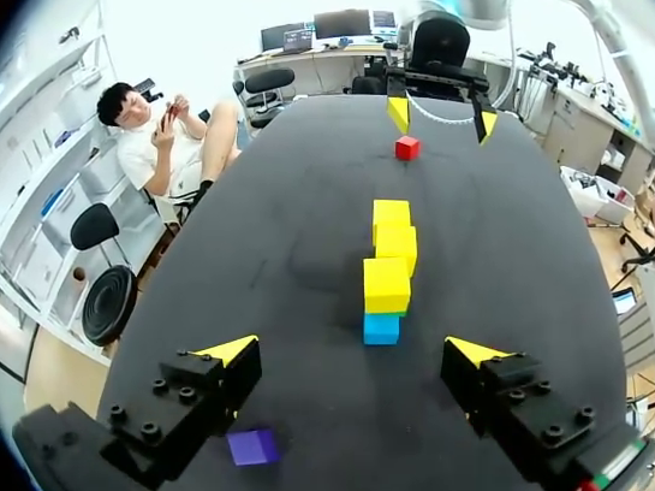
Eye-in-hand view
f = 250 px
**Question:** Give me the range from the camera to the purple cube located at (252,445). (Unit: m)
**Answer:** 0.151 metres

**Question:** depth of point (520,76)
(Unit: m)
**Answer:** 1.503 metres

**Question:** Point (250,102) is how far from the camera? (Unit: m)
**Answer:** 2.026 metres

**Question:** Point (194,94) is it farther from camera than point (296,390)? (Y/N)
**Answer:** Y

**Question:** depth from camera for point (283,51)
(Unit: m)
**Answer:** 2.177 metres

